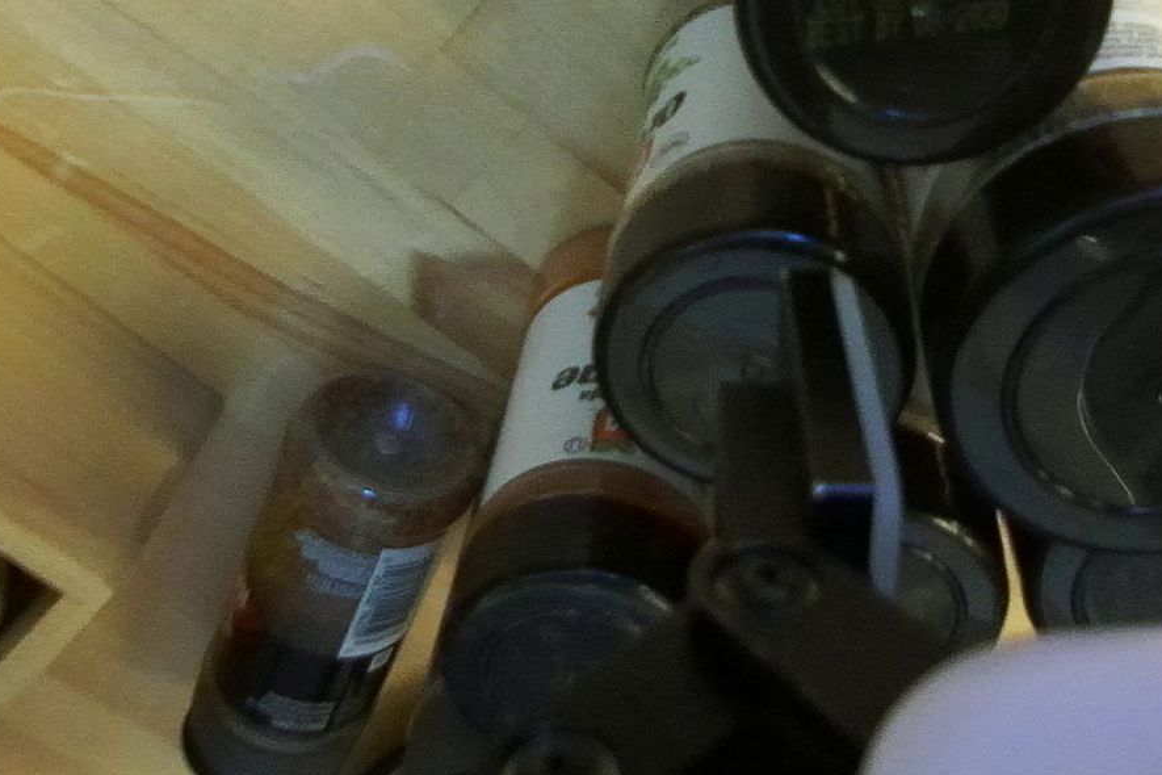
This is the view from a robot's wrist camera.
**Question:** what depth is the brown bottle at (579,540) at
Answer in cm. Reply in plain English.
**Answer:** Approximately 21.5 centimeters.

